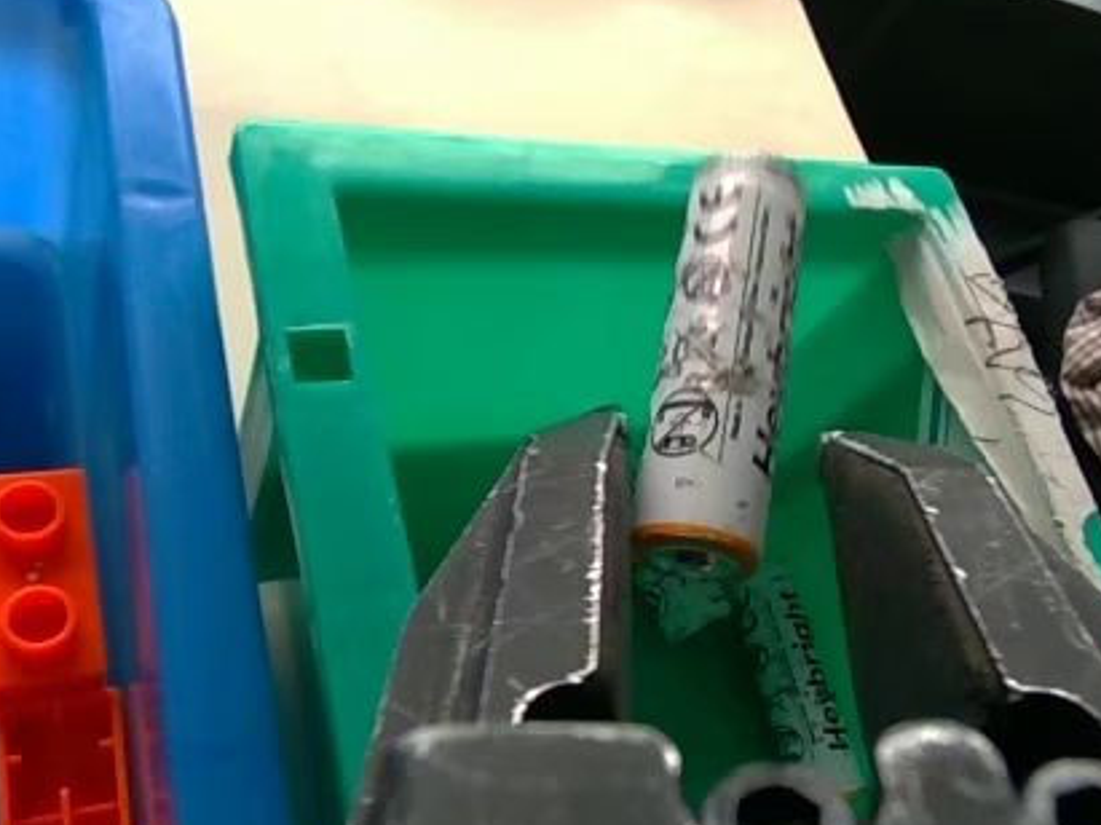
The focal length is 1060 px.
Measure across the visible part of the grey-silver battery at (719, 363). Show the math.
Actual size ≈ 1.3 cm
Opposite edges: (659, 354), (787, 373)
Size in pixels = √((787 - 659)² + (373 - 354)²) = 129 px
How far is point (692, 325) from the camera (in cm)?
10.6
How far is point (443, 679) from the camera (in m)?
0.063
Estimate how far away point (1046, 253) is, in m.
1.071
